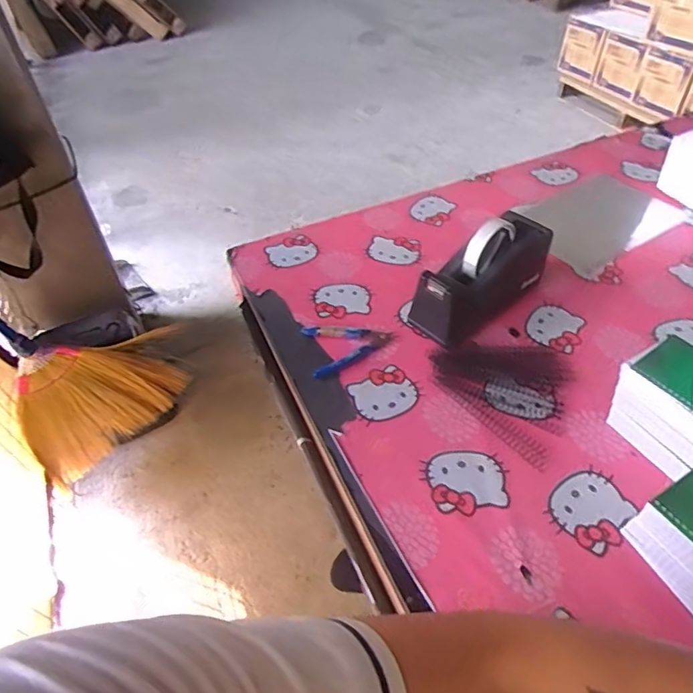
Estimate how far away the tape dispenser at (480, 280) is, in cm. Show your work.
Edges: (415, 329), (544, 226)
Real size parallel to the image plane ≈ 21.4 cm
Apparent size = √((544 − 415)² + (329 − 226)²) = 165 px
Focal length ≈ 530 px
Distance = focal length × real size ÷ apparent size = 530 × 21.4 ÷ 165 = 68.7 cm
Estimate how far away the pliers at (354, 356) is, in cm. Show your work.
Edges: (302, 334), (391, 334)
Real size parallel to the image plane ≈ 11.4 cm
Apparent size = 391 − 302 = 89 px
Distance = focal length × real size ÷ apparent size = 530 × 11.4 ÷ 89 = 67.9 cm
